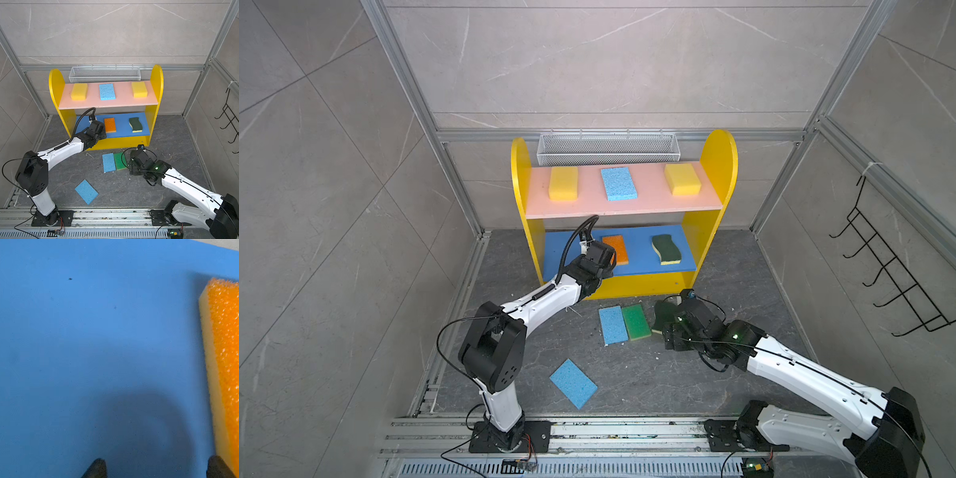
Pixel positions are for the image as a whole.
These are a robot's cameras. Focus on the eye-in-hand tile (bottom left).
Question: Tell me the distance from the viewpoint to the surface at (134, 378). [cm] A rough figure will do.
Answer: 12 centimetres

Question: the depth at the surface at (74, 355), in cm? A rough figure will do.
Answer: 12 centimetres

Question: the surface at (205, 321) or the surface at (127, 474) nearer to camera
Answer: the surface at (127, 474)

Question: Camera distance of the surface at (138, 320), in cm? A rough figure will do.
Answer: 13 centimetres

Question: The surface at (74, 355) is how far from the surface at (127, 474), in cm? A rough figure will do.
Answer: 6 centimetres

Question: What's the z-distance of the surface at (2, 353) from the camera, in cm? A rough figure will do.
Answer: 12 centimetres

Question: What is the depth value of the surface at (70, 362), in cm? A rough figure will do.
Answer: 12 centimetres

